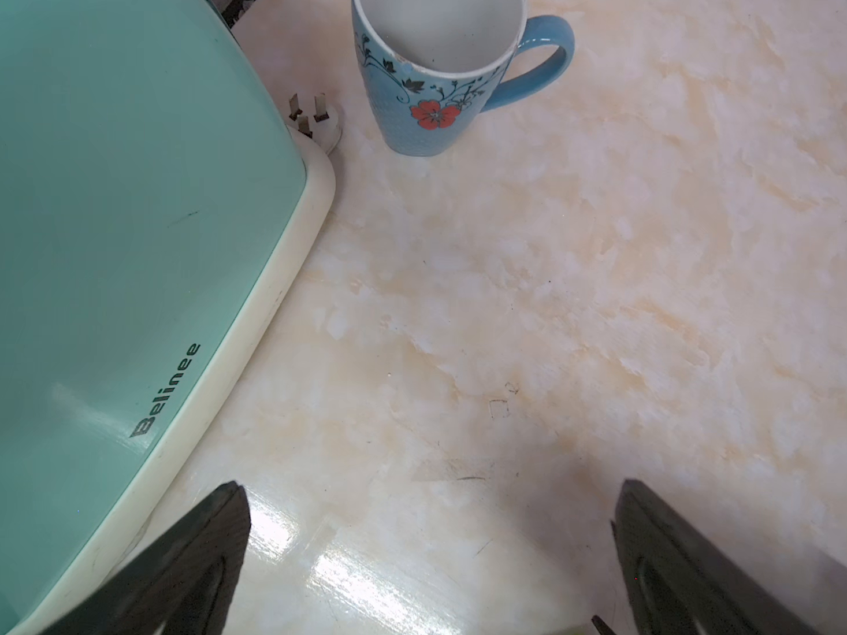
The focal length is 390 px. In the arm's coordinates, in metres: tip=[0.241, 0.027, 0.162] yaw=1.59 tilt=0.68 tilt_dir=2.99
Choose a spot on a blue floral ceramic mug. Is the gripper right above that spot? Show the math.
Blue floral ceramic mug: pixel (430, 105)
Where the gripper would land: (393, 424)
Error right in the picture ~ 0.012 m
Error up in the picture ~ 0.150 m
Picture right, in the arm's axes = (cos(yaw), sin(yaw)) = (cos(1.59), sin(1.59)) = (-0.019, 1.000)
Picture up, in the arm's axes = (-sin(yaw), cos(yaw)) = (-1.000, -0.019)
Move = error right * picture right + error up * picture up = 0.012 * (-0.019, 1.000) + 0.150 * (-1.000, -0.019) = (-0.150, 0.009) m
Goal = tip + move = (0.241, 0.027) + (-0.150, 0.009) = (0.091, 0.036) m
Length of the move = sqrt((-0.150)**2 + 0.009**2) = 0.150 m
Lined up (within 0.02 m)? 0.150 >= 0.02, so no
